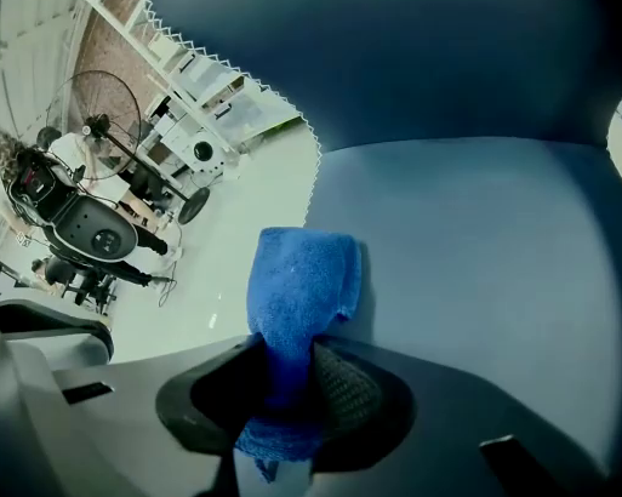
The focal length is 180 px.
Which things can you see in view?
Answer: I can see a cloth held in a gripper, a smooth blue padded surface, a standing fan, people, and a white front-loading machine.
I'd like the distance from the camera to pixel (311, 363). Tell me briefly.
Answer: I'd say 10.2 cm.
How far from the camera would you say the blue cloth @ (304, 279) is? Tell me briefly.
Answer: 11.0 cm or so.
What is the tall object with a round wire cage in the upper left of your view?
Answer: It is a standing fan.
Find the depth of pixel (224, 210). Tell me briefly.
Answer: It's 120.8 cm away.
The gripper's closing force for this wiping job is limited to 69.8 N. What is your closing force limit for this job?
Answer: 69.8 N
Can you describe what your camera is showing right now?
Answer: A gripper is holding a blue cloth over a smooth blue surface, with people and equipment in a room in the background at the left.
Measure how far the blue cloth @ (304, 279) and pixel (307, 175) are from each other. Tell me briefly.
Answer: Close to 99.5 cm.
